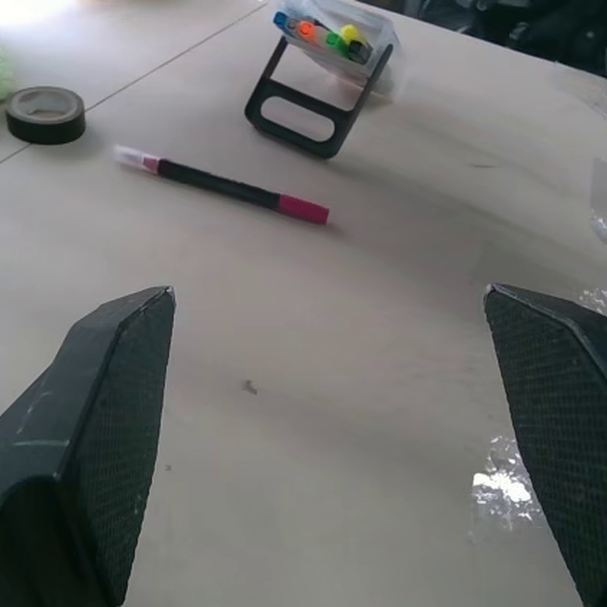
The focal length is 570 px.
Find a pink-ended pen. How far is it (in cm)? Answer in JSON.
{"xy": [287, 204], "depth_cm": 34.8}
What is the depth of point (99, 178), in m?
0.35
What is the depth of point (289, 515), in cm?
21.1
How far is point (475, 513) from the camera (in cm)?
22.4
